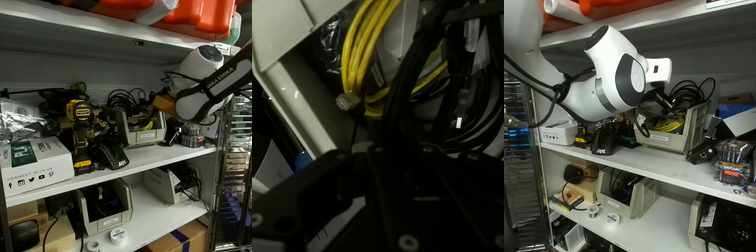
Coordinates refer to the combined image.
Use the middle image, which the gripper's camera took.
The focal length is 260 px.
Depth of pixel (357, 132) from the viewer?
About 24.4 cm

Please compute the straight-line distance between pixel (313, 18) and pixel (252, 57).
About 5.1 cm

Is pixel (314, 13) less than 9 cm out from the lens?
Nope

